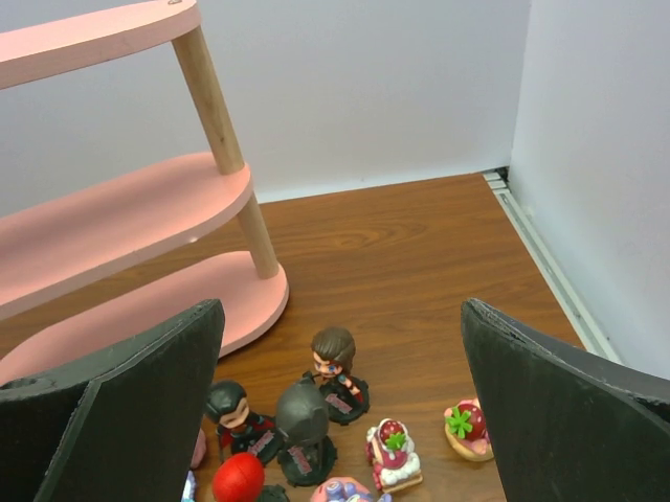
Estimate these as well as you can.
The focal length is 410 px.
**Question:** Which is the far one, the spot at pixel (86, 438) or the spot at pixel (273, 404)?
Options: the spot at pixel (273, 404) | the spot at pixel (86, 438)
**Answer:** the spot at pixel (273, 404)

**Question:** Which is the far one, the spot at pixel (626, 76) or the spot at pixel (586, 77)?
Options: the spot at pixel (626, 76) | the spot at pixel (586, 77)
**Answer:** the spot at pixel (586, 77)

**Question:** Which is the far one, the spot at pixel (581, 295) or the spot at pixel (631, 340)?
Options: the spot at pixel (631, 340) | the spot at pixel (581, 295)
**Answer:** the spot at pixel (581, 295)

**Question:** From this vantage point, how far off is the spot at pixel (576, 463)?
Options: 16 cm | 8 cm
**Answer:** 8 cm

